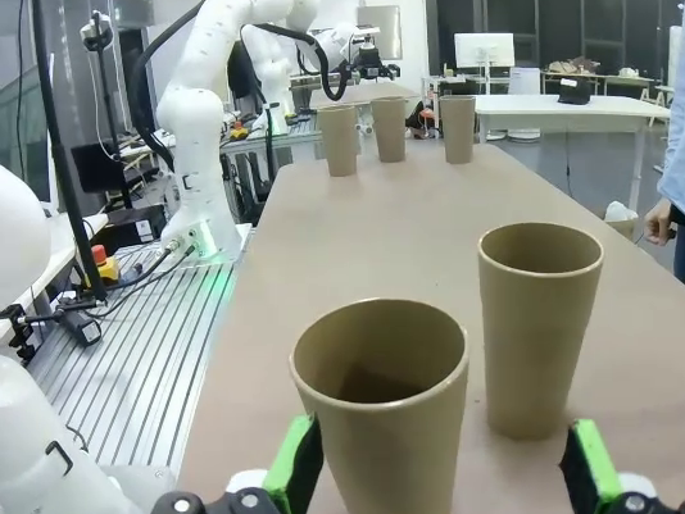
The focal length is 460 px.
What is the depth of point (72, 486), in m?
0.31
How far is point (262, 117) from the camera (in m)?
2.38
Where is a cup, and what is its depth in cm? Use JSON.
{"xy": [543, 335], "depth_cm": 29.3}
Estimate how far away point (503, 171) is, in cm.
102.1
